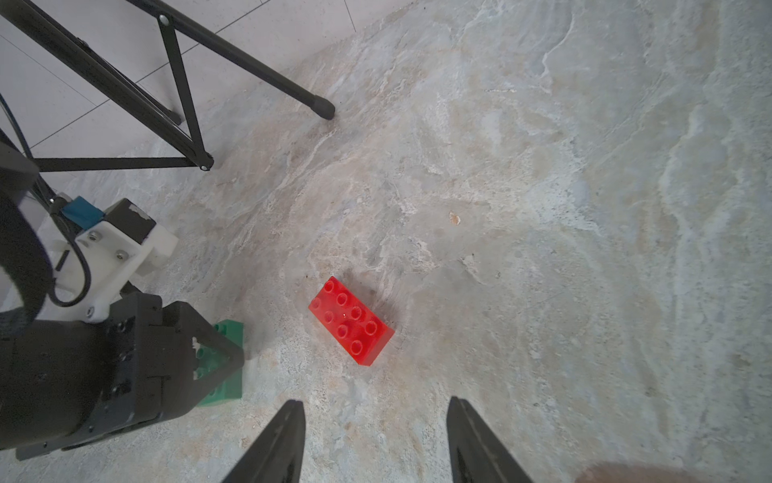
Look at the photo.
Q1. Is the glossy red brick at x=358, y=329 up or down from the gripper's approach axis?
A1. down

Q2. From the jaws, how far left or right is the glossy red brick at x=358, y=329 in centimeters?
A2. 1.3 to the left

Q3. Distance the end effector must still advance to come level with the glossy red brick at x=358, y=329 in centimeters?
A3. 9.2

